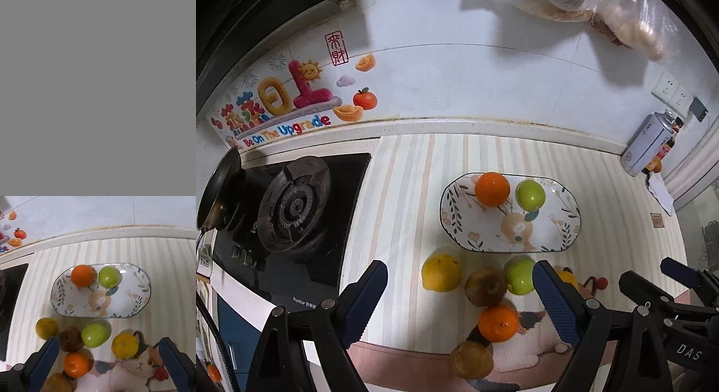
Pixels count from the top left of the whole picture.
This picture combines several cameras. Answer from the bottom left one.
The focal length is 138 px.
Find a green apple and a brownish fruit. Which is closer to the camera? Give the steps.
Green apple: at (109, 276), depth: about 34.0 cm
Brownish fruit: at (58, 385), depth: about 25.1 cm
Depths: 25.1 < 34.0
Closer to the camera: brownish fruit
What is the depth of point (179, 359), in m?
0.074
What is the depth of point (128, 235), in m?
0.445
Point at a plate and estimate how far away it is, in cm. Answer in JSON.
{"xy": [145, 292], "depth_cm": 34.2}
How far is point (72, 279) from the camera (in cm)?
36.2
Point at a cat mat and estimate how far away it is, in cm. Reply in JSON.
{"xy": [127, 374], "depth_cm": 28.9}
